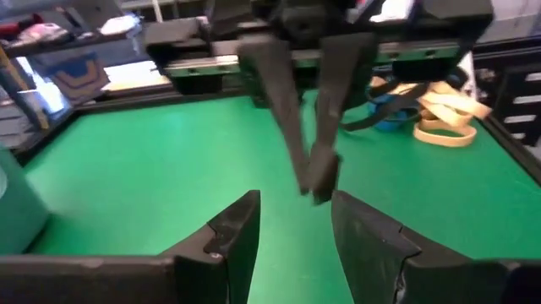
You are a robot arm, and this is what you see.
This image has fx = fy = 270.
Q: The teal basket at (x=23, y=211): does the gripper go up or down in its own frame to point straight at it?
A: down
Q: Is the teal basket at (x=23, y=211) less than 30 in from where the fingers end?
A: yes
